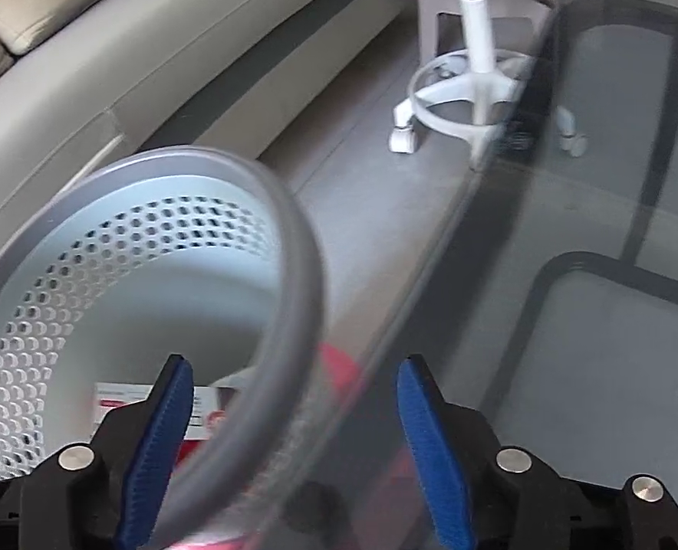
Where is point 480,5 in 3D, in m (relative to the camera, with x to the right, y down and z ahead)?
(0.239, -0.430, 0.649)

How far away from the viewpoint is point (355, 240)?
2.638 feet

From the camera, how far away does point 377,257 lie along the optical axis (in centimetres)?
77.0

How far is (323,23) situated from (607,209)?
0.745 meters

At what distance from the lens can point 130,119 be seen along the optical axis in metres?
0.521

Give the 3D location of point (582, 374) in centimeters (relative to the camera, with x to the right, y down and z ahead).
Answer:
(10.5, 4.2, 17.9)

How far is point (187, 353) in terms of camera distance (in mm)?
427

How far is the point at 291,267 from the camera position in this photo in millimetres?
203

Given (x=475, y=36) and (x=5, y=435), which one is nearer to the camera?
(x=5, y=435)

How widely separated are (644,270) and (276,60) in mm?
697

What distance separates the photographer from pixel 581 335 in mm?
190

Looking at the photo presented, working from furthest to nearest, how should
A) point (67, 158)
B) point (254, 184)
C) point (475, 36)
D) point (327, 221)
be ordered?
point (327, 221) > point (475, 36) > point (67, 158) > point (254, 184)

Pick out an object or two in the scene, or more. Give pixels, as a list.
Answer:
- smoked-glass table [676, 167]

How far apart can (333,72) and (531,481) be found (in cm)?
91.9

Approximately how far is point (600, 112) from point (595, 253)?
4.75 inches

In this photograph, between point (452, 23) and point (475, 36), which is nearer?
point (475, 36)

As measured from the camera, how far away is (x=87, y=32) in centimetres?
60.8

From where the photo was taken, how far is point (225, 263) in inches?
14.02
